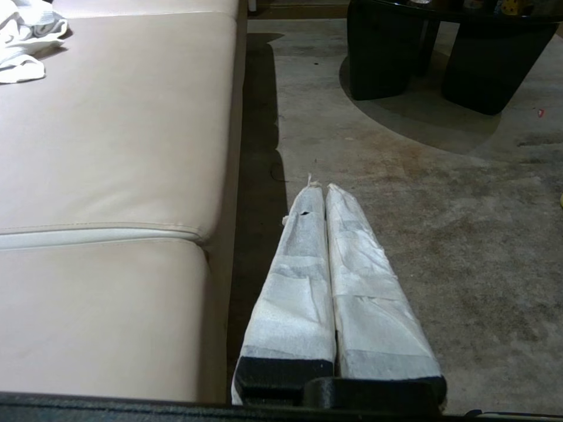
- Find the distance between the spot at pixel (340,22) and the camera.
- Estimated at 2066 millimeters.
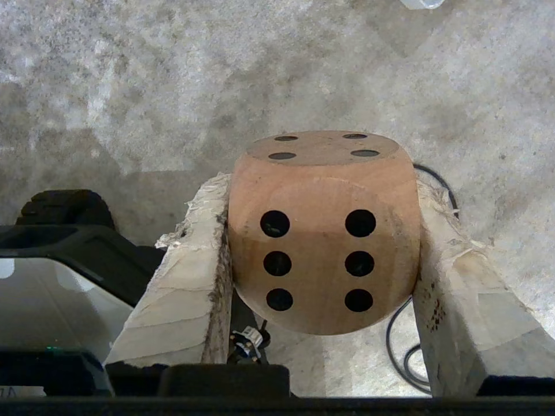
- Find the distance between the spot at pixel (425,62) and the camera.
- Estimated at 467 millimeters.
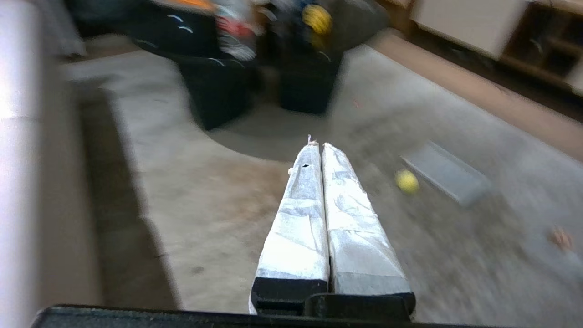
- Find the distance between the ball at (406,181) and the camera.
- Estimated at 994 millimeters.
